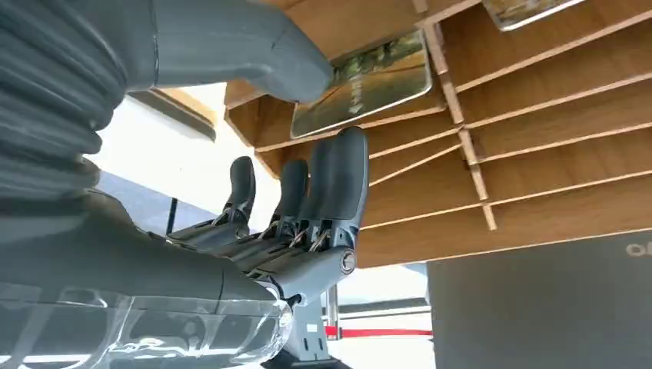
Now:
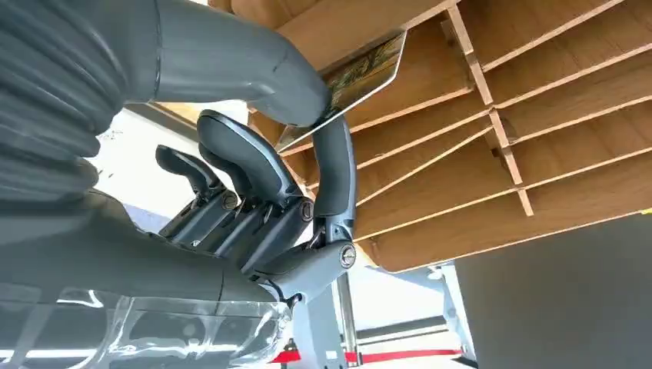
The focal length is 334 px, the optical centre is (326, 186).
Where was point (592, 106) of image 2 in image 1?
[558, 135]
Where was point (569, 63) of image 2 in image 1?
[539, 92]
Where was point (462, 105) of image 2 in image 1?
[435, 121]
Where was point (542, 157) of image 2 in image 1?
[508, 177]
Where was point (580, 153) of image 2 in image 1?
[545, 176]
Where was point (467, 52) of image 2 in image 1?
[440, 72]
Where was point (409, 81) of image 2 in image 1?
hidden
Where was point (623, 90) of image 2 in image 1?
[589, 123]
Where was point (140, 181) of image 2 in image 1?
[124, 157]
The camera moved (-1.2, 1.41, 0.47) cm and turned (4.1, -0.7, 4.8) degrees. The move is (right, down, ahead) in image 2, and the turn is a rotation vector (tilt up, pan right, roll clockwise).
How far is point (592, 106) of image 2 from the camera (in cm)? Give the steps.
In image 1: (558, 135)
Lens distortion: small
Without the rotation = (558, 135) rotated by (-4.1, 0.7, -4.8) degrees = (558, 140)
Disparity in x = 558 − 592 = -34 px
Pixels from centre = 558 − 326 = 232 px
Depth = (focal length × move right − pixels from centre × move ahead) / disparity = (334 × (-1.2) − 232 × 0.47) / (-34) = (-400.8 − 109.04) / (-34) = -509.84 / (-34) = 15.0 cm
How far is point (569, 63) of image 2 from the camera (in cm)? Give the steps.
In image 1: (539, 92)
Lens distortion: small
Without the rotation = (539, 92) rotated by (-4.1, 0.7, -4.8) degrees = (533, 99)
Disparity in x = 533 − 569 = -36 px
Pixels from centre = 533 − 326 = 207 px
Depth = (focal length × move right − pixels from centre × move ahead) / disparity = (334 × (-1.2) − 207 × 0.47) / (-36) = (-400.8 − 97.29) / (-36) = -498.09 / (-36) = 13.8 cm
